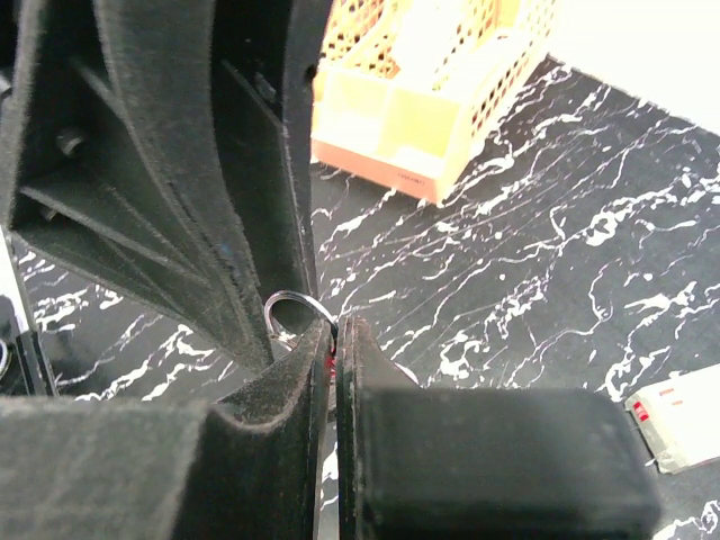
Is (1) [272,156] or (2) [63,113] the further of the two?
(1) [272,156]

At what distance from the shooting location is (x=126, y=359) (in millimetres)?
449

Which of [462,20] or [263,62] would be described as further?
[462,20]

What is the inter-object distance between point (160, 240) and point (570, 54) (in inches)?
24.42

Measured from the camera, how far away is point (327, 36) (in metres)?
0.581

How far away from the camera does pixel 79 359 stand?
0.459 metres

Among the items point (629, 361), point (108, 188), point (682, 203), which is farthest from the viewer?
point (682, 203)

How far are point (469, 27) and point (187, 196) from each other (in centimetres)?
57.6

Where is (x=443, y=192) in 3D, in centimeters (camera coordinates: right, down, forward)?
(8.9, -8.7, 47.5)

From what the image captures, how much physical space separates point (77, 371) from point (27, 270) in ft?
0.610

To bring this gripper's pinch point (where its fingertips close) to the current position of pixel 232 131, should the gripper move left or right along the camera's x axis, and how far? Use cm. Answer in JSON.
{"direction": "left", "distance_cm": 2.6}

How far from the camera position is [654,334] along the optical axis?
366mm

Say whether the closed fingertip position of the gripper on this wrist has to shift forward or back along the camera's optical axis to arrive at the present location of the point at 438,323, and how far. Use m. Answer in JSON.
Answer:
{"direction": "forward", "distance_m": 0.257}

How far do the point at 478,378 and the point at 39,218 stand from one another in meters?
0.333

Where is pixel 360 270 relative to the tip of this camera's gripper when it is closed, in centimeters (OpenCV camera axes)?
(0.8, -2.0, 30.3)

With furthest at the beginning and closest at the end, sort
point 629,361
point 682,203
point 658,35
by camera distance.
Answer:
point 658,35 → point 682,203 → point 629,361

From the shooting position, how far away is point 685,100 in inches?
19.16

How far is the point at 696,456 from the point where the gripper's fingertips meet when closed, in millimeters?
284

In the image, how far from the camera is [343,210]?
0.499m

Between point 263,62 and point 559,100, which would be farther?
point 559,100

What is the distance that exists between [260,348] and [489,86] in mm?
438

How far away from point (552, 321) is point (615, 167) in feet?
0.652

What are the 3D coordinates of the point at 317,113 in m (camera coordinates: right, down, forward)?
(-0.050, -0.188, 0.515)

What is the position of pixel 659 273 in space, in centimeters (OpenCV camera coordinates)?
(26.8, 0.0, 39.2)

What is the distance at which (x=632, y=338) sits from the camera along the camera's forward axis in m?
0.367

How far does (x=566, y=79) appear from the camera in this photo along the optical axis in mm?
547

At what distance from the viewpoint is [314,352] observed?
106mm
